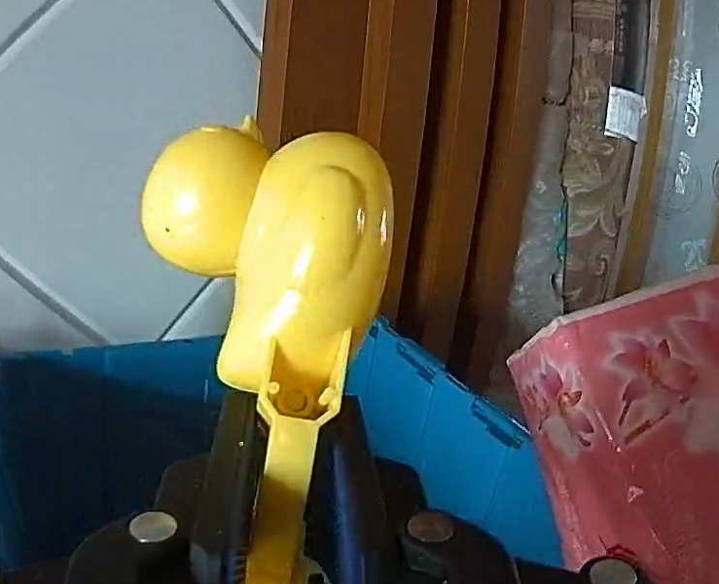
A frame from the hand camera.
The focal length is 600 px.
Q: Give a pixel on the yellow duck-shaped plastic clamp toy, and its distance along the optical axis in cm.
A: (288, 235), 10.2 cm
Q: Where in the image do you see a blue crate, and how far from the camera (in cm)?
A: (54, 439), 49.4 cm
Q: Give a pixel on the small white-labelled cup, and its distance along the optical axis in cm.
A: This image doesn't seem to have a small white-labelled cup in it.
